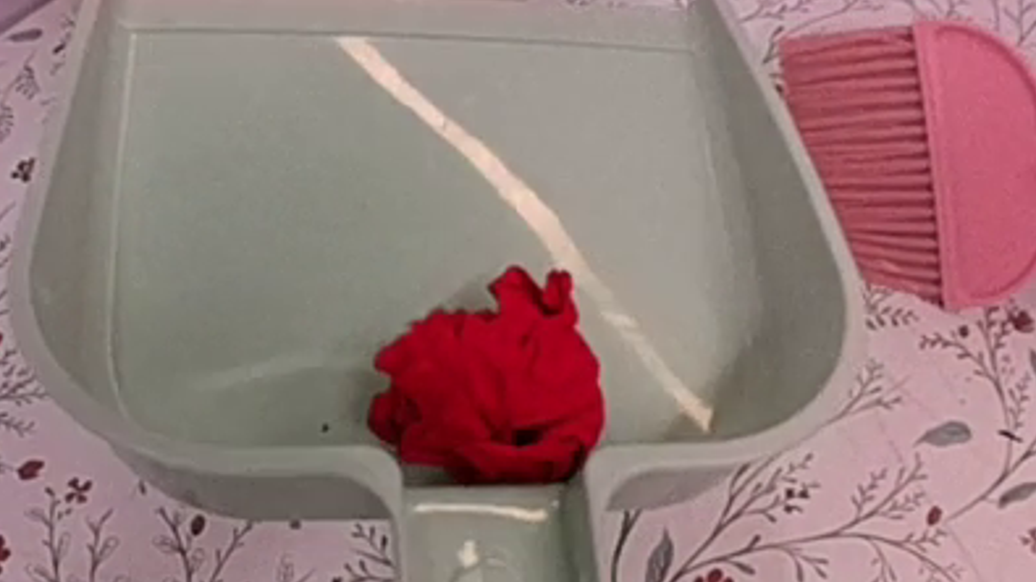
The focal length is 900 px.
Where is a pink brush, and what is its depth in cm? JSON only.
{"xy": [927, 127], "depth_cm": 30.3}
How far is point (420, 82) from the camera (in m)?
0.178
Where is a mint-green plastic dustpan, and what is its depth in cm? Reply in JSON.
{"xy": [284, 174], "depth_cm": 16.7}
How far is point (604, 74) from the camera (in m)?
0.184
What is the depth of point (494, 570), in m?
0.113
